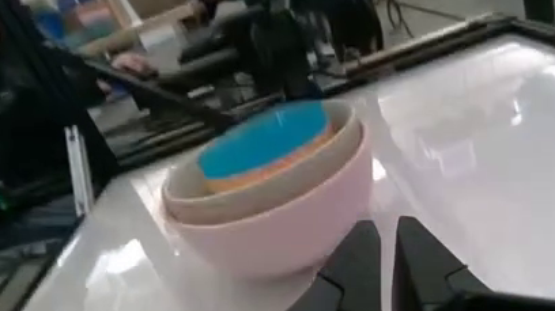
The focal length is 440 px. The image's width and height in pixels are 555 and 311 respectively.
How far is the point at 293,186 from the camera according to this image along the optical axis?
11.71 inches

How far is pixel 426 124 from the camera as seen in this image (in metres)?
0.458

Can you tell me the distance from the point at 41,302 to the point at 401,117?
0.410 meters

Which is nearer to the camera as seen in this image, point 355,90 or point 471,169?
point 471,169

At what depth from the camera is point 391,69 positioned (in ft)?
2.122

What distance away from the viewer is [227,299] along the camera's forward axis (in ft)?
1.085

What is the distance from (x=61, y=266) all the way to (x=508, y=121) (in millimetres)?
468

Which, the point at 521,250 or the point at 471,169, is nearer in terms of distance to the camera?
the point at 521,250

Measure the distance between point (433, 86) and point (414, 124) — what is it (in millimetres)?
107

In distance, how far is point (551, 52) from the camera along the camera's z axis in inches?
20.30

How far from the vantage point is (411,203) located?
0.342 metres

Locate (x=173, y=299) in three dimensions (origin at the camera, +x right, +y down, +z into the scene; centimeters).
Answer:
(-8.1, 11.4, 35.1)

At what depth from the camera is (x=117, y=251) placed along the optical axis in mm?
449

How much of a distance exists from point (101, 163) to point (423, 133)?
49.7cm

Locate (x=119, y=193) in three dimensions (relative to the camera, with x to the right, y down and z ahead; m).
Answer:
(-0.208, 0.051, 0.599)

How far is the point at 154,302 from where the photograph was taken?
35.6 centimetres

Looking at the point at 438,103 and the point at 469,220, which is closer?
the point at 469,220

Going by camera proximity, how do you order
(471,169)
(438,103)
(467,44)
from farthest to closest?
(467,44) → (438,103) → (471,169)

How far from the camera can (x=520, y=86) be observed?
462 mm

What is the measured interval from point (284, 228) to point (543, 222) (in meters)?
0.170

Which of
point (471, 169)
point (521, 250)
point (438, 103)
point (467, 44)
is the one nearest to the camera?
point (521, 250)

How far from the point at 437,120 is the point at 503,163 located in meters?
0.124

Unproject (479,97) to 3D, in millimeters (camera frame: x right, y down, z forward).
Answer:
(226, -65, 474)
